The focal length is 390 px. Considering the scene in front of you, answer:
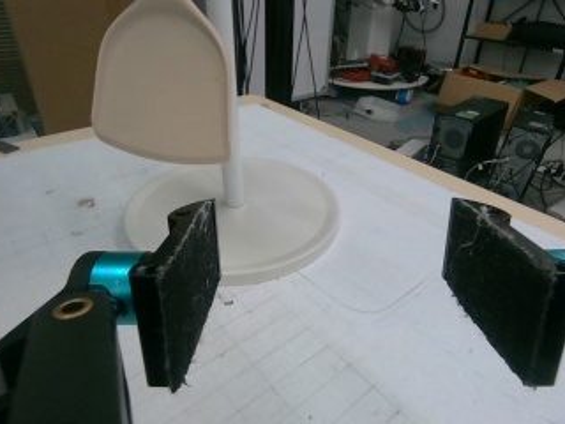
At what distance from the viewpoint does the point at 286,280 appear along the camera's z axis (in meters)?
0.31

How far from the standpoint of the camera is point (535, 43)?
2466 millimetres

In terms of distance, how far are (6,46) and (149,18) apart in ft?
6.99

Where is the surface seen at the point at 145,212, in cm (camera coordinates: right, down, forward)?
(-13.0, 0.1, 36.9)

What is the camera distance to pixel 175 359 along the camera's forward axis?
2.85 inches

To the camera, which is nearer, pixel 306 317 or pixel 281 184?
pixel 306 317

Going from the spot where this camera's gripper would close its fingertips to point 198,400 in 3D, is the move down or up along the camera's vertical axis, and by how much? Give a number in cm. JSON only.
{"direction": "down", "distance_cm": 10.4}

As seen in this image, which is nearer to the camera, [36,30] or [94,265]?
[94,265]

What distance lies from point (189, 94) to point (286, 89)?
1.23 meters

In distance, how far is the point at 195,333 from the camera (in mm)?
82

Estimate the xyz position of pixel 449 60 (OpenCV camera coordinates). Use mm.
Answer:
(1380, -1248, 3119)

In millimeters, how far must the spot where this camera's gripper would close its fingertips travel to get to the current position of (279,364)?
162

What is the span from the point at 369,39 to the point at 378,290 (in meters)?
2.98

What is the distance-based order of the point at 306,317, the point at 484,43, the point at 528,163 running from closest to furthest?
the point at 306,317 → the point at 528,163 → the point at 484,43

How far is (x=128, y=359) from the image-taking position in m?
0.25

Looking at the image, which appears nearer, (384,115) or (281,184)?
(281,184)

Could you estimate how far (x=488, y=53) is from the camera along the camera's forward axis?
295.7 centimetres

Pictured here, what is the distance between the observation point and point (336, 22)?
112.41 inches

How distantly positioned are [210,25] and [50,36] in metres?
1.27

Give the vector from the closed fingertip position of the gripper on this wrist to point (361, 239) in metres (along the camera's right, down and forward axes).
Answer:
(0.062, 0.019, 0.247)

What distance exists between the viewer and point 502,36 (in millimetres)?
2637

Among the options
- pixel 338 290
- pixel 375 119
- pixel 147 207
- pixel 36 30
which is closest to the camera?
pixel 338 290

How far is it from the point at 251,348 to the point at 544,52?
10.743 feet

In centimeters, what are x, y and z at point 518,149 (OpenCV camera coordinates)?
(97.0, -25.7, 154.3)

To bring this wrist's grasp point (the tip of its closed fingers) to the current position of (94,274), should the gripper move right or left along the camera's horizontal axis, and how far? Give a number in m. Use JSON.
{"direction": "left", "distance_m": 0.048}

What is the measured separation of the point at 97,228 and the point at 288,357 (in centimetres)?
22.6

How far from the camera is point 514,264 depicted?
7.2 centimetres
